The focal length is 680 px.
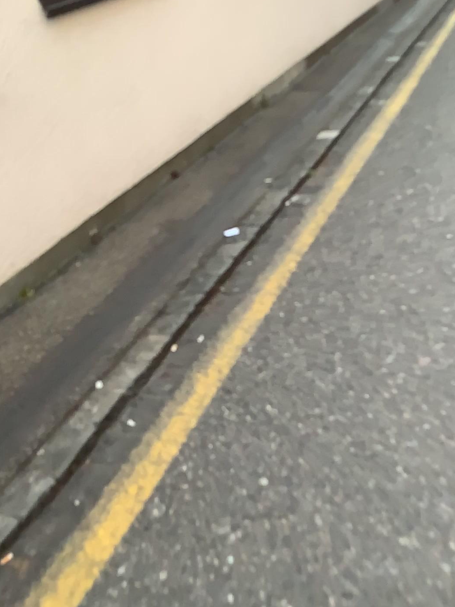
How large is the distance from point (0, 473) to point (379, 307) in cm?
140

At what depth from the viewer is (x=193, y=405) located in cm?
217

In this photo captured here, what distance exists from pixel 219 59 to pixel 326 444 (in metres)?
3.31

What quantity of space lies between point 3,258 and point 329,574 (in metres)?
1.83

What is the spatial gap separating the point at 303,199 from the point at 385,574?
240 cm

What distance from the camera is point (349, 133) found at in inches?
176

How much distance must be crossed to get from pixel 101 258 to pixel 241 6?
102 inches

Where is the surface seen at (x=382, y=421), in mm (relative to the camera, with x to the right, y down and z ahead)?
(441, 336, 1940)

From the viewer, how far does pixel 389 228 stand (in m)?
3.09

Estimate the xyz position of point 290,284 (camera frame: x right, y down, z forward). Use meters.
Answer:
(0.26, -0.08, 2.77)

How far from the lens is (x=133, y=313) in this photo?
268cm

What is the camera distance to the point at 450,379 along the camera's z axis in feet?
6.74

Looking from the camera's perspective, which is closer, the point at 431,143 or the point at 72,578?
the point at 72,578

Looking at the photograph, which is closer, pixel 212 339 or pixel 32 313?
pixel 212 339

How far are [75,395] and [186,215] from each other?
150cm

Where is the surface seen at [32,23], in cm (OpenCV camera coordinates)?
(-79, -113, 277)

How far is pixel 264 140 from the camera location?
178 inches

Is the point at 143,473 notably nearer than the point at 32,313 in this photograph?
Yes

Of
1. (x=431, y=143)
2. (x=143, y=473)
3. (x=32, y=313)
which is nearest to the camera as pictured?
(x=143, y=473)

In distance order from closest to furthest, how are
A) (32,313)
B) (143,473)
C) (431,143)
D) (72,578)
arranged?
(72,578) → (143,473) → (32,313) → (431,143)

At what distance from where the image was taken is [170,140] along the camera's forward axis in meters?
3.97

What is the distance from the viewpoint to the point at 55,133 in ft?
9.71

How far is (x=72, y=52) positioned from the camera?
119 inches
